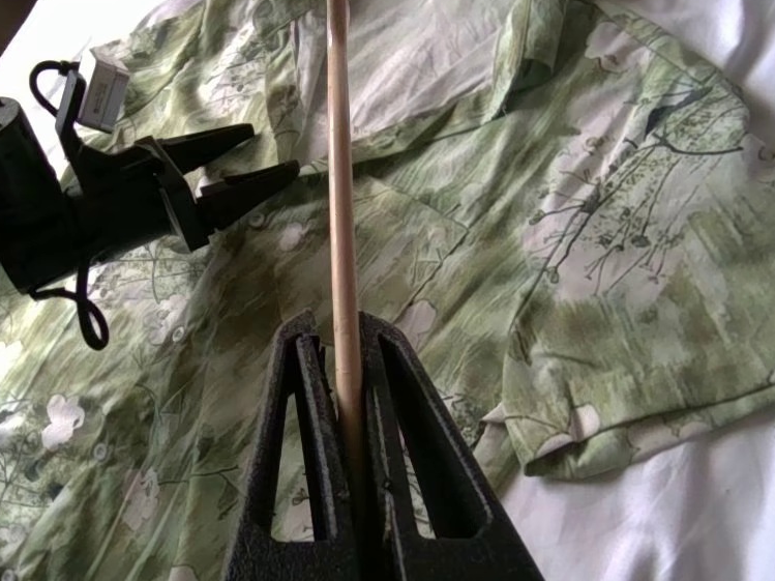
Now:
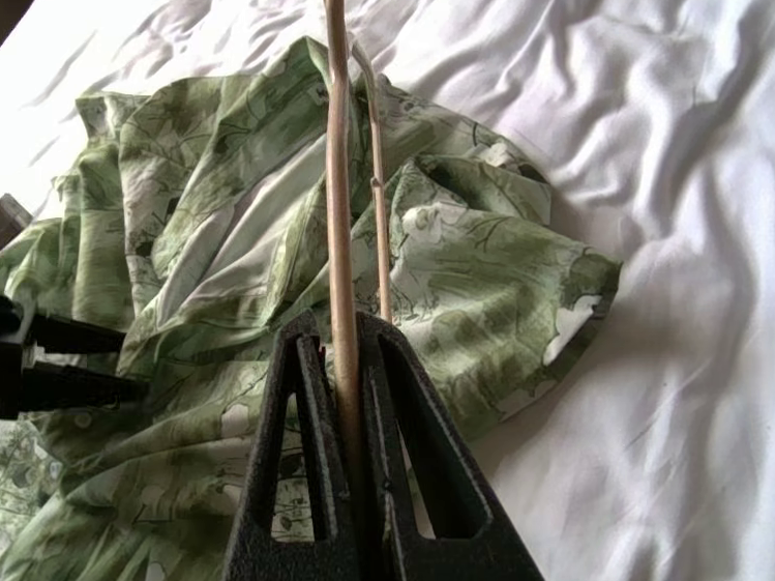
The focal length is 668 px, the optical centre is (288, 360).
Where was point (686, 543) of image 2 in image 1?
[688, 550]
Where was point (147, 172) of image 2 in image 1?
hidden
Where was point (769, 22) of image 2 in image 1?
out of view
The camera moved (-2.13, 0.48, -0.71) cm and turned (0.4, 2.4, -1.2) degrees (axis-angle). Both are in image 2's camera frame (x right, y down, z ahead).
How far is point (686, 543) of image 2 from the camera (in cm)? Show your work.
In image 1: (688, 550)
Lens distortion: small
Without the rotation = (688, 550) rotated by (-0.4, -2.4, 1.2) degrees = (648, 558)
Shift in x = 648 - 686 = -38 px
Pixels from centre = 648 - 288 = 360 px
Depth = (focal length * move right - pixels from centre * move ahead) / shift = (668 * (-2.13) - 360 * (-0.71)) / (-38) = (-1422.84 - (-255.6)) / (-38) = -1167.24 / (-38) = 30.7 cm
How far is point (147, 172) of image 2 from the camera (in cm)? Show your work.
In image 1: hidden, so can't triangulate
Depth by eye ≈ 56.4 cm
